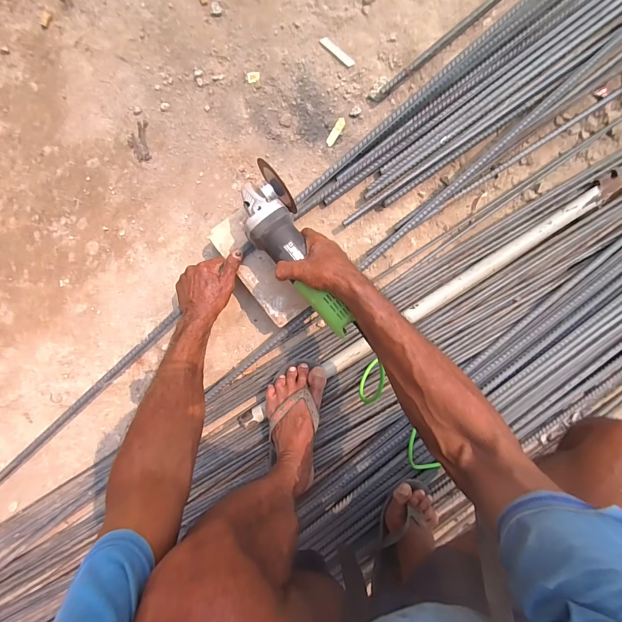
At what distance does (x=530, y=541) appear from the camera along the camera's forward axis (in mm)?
220

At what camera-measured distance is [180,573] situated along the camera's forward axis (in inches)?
7.83

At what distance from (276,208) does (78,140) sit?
1.615ft

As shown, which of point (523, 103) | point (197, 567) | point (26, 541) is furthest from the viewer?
point (26, 541)

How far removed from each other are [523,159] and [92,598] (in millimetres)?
857

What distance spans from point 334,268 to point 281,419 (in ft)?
1.014

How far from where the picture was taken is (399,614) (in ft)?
0.713

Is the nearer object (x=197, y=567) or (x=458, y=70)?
(x=197, y=567)

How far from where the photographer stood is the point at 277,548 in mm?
275

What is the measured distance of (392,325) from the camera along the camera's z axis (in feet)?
1.217

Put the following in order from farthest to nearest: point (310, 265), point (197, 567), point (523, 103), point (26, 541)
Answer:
point (26, 541) > point (523, 103) > point (310, 265) > point (197, 567)

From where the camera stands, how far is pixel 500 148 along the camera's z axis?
0.557 m

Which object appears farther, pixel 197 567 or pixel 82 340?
pixel 82 340

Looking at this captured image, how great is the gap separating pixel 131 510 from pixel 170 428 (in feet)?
0.323

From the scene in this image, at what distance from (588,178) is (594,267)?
0.561ft

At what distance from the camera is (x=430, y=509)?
62.8 centimetres

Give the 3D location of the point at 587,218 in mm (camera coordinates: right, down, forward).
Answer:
(527, -177, 608)

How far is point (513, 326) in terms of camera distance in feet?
2.015

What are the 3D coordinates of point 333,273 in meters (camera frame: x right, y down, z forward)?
(0.029, -0.048, 0.408)

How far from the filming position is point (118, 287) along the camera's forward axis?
0.636 m

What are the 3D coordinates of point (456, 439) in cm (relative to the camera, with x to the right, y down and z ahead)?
(14.8, 13.1, 32.5)

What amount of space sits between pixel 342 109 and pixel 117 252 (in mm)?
525

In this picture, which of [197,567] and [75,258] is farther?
[75,258]
